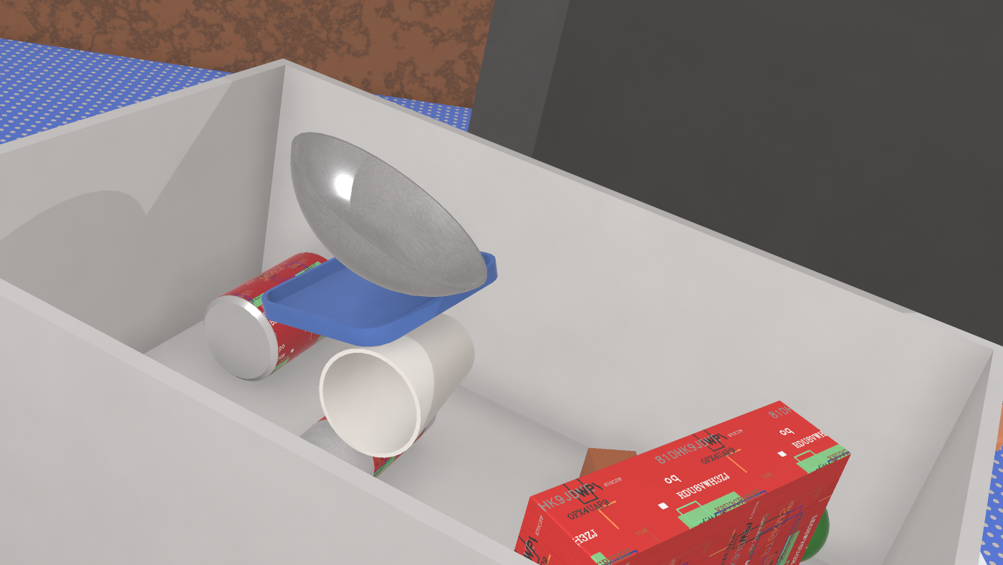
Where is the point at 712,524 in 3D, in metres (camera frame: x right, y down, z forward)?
(0.115, 0.132, 0.586)

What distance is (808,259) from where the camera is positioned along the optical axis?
0.902m

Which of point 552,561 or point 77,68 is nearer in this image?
point 552,561

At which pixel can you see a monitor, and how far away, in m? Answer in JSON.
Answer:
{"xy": [799, 133], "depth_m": 0.865}

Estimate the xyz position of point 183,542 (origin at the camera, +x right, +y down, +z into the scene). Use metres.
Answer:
(-0.159, 0.130, 0.539)

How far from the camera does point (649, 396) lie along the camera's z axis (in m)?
0.846

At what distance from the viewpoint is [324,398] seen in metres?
0.740

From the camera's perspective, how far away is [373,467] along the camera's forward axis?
759mm

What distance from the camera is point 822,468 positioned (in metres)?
0.647

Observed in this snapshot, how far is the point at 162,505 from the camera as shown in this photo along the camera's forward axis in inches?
21.08

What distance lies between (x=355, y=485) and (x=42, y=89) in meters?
3.226

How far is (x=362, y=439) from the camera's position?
0.746m

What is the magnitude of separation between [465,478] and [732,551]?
0.257 meters

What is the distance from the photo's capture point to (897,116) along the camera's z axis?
2.721ft

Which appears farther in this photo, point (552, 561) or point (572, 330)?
point (572, 330)

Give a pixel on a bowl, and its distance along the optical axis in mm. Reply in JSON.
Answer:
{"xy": [381, 220], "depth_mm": 795}

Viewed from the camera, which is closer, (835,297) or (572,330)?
(835,297)

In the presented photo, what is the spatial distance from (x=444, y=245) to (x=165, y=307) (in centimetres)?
24.9

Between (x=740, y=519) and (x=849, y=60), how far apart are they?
0.399 meters
